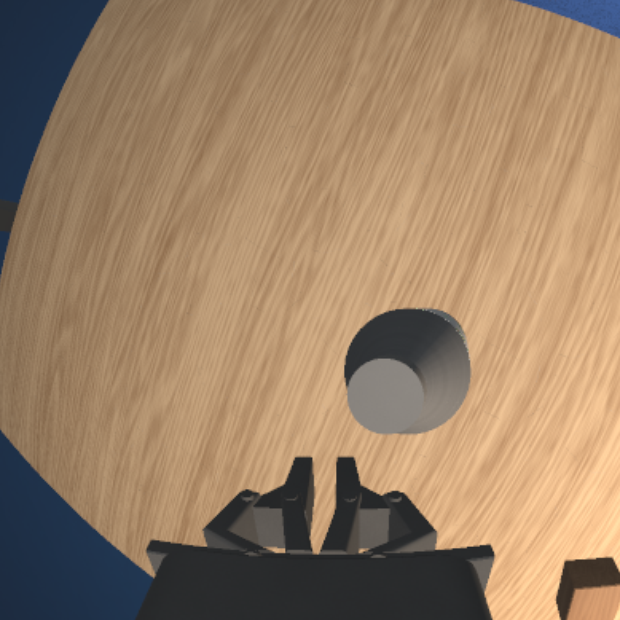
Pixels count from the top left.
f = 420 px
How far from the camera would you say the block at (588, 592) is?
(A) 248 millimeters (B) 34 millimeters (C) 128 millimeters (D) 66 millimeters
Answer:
(A)
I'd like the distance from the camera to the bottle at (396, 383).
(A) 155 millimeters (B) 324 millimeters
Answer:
(A)
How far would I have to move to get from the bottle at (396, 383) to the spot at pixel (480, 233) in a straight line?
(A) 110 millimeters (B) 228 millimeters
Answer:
(B)
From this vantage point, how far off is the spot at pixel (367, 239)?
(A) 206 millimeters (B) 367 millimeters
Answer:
(B)
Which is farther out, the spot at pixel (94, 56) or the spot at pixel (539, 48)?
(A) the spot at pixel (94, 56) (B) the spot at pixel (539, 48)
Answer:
(A)
